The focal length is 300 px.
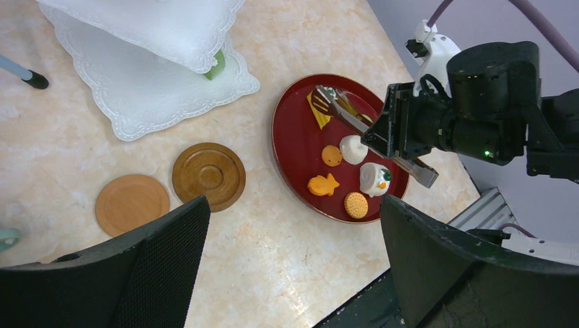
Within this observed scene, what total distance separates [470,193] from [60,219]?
780 mm

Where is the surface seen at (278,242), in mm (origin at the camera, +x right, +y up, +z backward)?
(-25, -125, -468)

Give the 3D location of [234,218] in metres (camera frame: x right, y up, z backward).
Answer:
(-0.092, -0.083, -0.452)

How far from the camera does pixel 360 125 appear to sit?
20.24 inches

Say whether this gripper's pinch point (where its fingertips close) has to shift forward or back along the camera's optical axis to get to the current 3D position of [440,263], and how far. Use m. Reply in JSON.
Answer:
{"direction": "back", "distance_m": 0.062}

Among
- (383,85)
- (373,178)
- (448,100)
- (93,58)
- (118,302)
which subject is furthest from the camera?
(383,85)

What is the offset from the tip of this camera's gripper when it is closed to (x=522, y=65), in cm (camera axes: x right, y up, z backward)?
(19.0, 10.1, -9.4)

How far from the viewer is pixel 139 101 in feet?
1.463

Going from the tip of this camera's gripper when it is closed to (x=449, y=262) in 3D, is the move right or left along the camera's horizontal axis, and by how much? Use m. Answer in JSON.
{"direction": "right", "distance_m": 0.043}

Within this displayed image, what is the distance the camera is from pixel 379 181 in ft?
1.723

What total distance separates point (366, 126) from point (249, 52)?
0.873ft

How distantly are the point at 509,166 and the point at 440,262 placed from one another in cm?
77.1

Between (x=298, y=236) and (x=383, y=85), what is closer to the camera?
(x=298, y=236)

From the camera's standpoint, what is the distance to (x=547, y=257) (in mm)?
391

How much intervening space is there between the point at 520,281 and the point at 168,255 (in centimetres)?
9.9

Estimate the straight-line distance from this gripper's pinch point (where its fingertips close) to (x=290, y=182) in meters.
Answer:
0.356

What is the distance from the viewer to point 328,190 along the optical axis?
51.6 cm

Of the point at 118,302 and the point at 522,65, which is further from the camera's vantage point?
the point at 522,65

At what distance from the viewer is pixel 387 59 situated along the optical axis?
0.736m

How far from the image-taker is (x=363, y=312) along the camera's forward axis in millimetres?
484

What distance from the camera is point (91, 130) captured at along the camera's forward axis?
41.2 cm

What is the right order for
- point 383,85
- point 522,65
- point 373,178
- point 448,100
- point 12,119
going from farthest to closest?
1. point 383,85
2. point 373,178
3. point 12,119
4. point 448,100
5. point 522,65

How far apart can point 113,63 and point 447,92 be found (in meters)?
0.490

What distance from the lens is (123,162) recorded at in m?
0.415

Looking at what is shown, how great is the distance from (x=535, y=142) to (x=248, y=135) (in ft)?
1.266

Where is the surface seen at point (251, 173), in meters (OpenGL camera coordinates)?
(-0.071, -0.015, -0.488)

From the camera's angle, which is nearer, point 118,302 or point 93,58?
point 118,302
